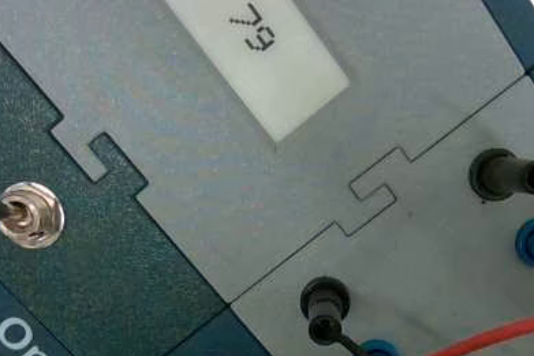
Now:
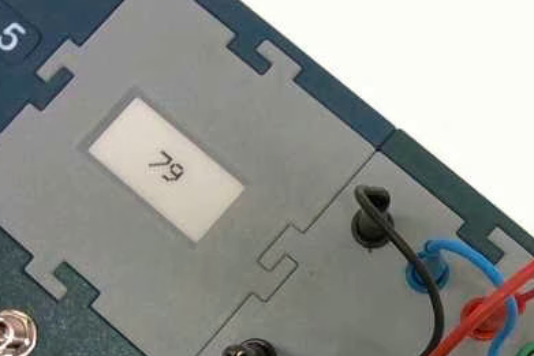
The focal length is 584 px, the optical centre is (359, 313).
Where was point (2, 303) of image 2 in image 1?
[18, 170]
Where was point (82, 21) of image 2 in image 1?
out of view
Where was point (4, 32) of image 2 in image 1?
out of view
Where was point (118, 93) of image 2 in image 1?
out of view
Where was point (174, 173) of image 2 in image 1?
[261, 40]
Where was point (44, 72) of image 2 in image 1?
out of view
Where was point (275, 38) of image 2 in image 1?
out of view
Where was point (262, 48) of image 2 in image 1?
out of view
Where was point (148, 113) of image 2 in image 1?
out of view
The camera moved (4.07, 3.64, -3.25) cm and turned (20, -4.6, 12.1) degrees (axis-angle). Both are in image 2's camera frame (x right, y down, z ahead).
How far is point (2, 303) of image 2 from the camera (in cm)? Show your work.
Same point in image 1: (18, 170)
Lens distortion: small
Without the rotation = (18, 170) rotated by (-20, 4.6, -12.1) degrees = (79, 444)
Parallax in y = 444 - 303 = 141 px
Pixels from centre = 444 - 313 = 131 px
Depth = (focal length * move down - pixels from centre * move ahead) / parallax = (584 * 3.64 - 131 * (-3.25)) / 141 = (2125.76 - (-425.75)) / 141 = 2551.51 / 141 = 18.1 cm
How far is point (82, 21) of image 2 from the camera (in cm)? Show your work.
Same point in image 1: out of view, so can't triangulate
Depth by eye ~ 19.2 cm
